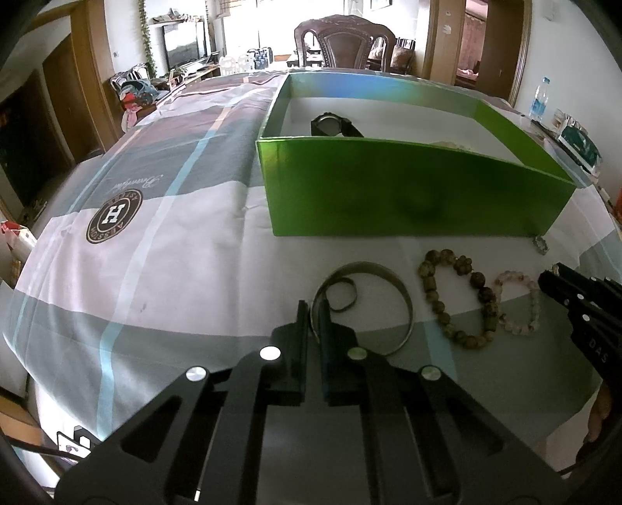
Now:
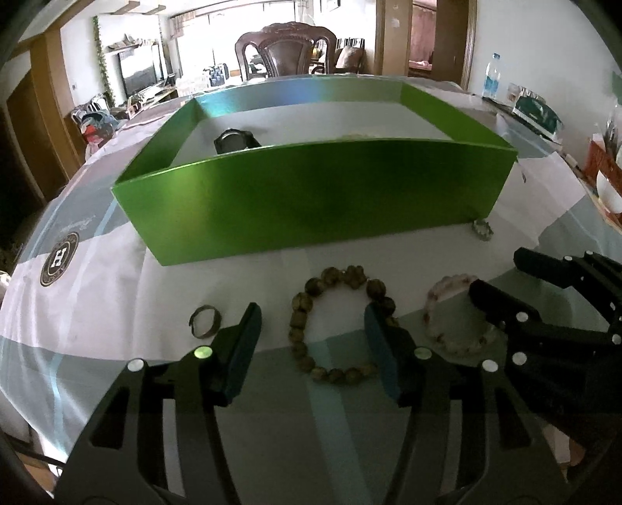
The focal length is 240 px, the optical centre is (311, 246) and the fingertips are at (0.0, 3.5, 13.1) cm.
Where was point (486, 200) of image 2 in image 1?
[546, 221]
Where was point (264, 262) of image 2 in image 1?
[370, 245]
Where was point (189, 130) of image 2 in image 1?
[286, 105]
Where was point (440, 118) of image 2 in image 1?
[513, 141]
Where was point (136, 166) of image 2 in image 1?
[270, 130]
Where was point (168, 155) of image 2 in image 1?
[279, 126]
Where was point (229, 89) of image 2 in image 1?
[318, 73]
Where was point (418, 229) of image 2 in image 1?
[492, 236]
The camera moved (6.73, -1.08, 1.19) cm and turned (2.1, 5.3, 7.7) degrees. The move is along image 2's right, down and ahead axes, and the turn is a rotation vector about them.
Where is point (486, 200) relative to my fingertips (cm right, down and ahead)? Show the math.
Same point in image 1: (546, 221)
Lens distortion: too large to triangulate
Estimated depth: about 15.7 cm
Right of the camera: about 14.5 cm
Down from the camera: about -3.8 cm
Offset = (right, down, depth) - fingertips = (14.5, -3.8, 15.7) - (0.0, 3.5, 13.1) = (14.5, -7.3, 2.6) cm
If I closed now, would that point be between the fingertips? no
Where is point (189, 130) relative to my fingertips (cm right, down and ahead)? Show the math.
Same point in image 1: (286, 105)
Lens distortion: too large to triangulate
Estimated depth: about 22.1 cm
Right of the camera: about -13.7 cm
Down from the camera: about -13.0 cm
Offset = (right, down, depth) - fingertips = (-13.7, -13.0, 22.1) - (0.0, 3.5, 13.1) = (-13.7, -16.5, 9.0) cm
If I closed now, would that point be between the fingertips? no
